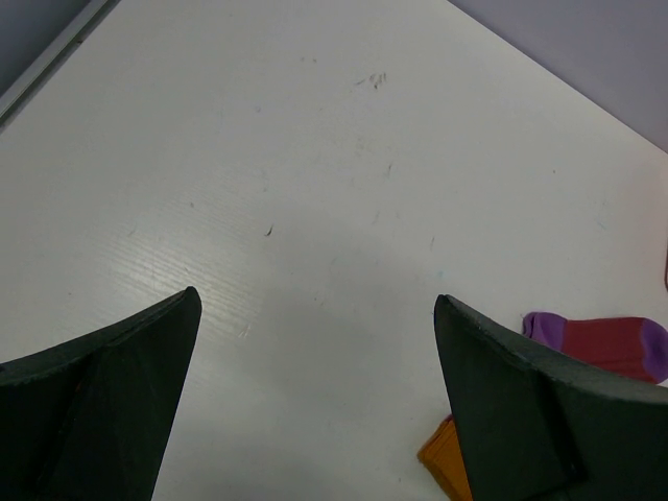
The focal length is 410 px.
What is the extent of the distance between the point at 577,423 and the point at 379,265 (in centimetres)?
32.7

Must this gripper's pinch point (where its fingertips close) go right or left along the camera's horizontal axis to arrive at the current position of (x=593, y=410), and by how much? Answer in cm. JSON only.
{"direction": "right", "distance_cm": 4.4}

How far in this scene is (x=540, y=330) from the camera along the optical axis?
423 millimetres

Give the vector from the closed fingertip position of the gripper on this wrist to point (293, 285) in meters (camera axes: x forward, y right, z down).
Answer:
(0.210, -0.028, 0.011)

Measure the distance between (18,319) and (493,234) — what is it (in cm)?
43.2

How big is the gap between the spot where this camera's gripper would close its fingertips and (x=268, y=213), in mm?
230

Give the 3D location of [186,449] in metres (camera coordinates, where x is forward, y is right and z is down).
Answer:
(0.305, -0.110, 0.148)

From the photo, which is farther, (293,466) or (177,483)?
(293,466)

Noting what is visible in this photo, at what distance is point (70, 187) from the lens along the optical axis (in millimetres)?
322

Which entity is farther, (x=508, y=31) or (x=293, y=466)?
(x=508, y=31)

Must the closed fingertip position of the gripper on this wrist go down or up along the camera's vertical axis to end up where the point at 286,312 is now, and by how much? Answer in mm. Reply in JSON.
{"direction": "down", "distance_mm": 33}

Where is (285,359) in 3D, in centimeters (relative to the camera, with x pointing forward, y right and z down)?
(34.2, -3.9, 8.9)

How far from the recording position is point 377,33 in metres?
0.454

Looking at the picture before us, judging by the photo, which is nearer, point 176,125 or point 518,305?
point 176,125

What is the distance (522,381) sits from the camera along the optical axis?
0.081m

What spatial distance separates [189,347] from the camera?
0.458ft

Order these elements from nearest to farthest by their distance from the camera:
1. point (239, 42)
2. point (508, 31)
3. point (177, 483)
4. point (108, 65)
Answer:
point (177, 483)
point (108, 65)
point (239, 42)
point (508, 31)

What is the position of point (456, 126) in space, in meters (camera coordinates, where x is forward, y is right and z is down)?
(0.457, 0.139, -0.142)

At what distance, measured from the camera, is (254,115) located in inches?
15.17

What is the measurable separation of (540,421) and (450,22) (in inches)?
20.98

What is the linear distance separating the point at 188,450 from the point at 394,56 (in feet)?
1.426

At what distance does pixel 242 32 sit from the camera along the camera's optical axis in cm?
40.2

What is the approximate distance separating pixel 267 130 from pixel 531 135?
0.322 m

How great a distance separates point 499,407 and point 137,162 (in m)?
0.341

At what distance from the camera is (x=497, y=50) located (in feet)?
1.661

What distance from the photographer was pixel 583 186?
0.500 meters

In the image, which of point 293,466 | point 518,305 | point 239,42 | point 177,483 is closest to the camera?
point 177,483
